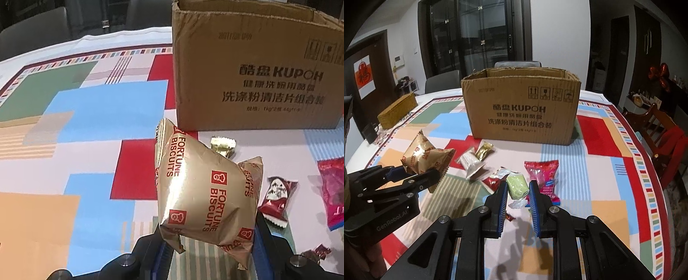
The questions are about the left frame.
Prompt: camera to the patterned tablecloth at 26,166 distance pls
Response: 283 millimeters

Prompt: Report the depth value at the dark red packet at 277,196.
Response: 198 millimeters

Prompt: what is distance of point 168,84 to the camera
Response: 394 millimeters

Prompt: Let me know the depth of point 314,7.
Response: 2473 millimeters

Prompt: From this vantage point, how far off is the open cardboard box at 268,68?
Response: 225 millimeters

